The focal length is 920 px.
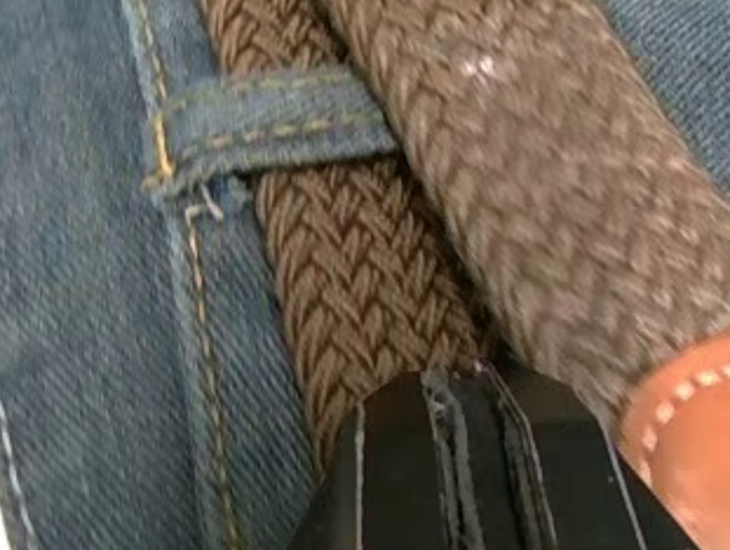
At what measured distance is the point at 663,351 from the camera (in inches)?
3.45

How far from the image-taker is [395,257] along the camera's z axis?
10.2 cm

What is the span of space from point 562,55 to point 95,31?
0.214 ft

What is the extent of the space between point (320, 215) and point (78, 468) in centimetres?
3.9

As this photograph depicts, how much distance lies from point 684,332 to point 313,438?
3.9 cm

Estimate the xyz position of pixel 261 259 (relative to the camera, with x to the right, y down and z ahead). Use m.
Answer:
(-0.012, -0.002, 0.106)

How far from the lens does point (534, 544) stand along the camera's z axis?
0.06 metres

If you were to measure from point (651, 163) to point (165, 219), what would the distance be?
0.183ft

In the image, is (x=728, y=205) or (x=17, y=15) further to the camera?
(x=17, y=15)

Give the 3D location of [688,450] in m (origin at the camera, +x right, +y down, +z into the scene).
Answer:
(0.030, 0.016, 0.083)

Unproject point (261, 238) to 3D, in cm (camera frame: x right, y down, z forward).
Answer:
(-1.2, -0.4, 10.7)

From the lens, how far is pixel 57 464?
105mm

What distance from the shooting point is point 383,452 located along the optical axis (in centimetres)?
7.1

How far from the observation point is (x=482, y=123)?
10.0 centimetres

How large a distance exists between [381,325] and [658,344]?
29 millimetres

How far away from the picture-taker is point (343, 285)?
101 mm

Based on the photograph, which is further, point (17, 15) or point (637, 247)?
point (17, 15)

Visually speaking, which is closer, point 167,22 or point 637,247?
point 637,247

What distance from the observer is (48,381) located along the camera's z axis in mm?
109

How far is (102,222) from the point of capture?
11.5 centimetres

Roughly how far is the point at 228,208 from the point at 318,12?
0.090 ft
